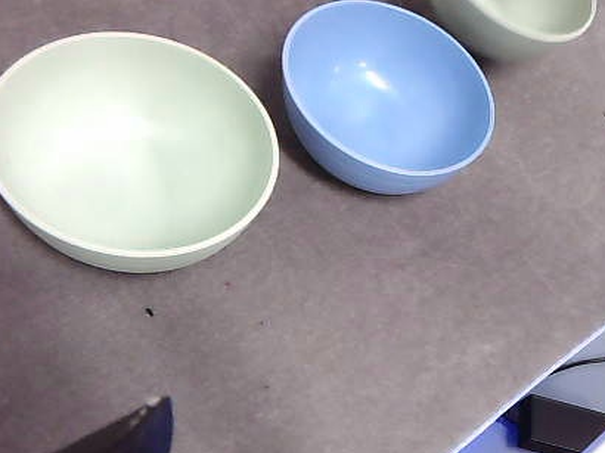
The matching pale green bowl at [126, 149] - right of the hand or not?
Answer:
No
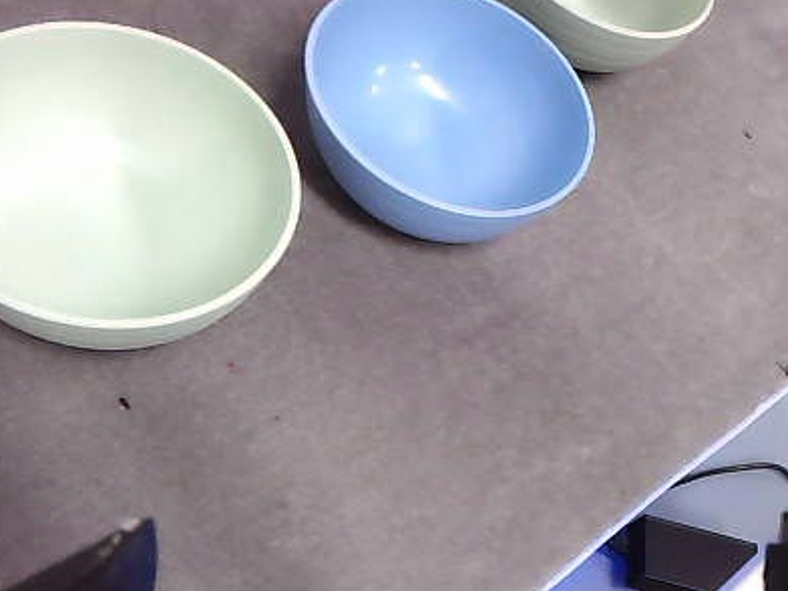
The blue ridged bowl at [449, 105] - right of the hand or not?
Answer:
No
